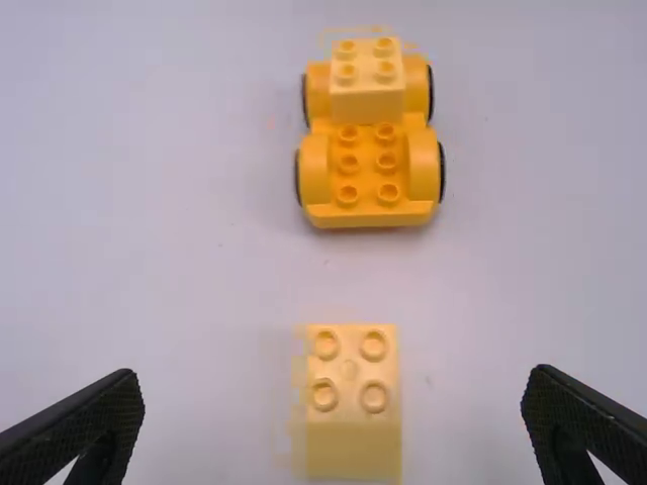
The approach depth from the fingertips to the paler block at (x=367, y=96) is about 0.104 metres.
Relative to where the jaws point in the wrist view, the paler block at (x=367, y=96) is 0.057 metres up.
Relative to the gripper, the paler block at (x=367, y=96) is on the right.
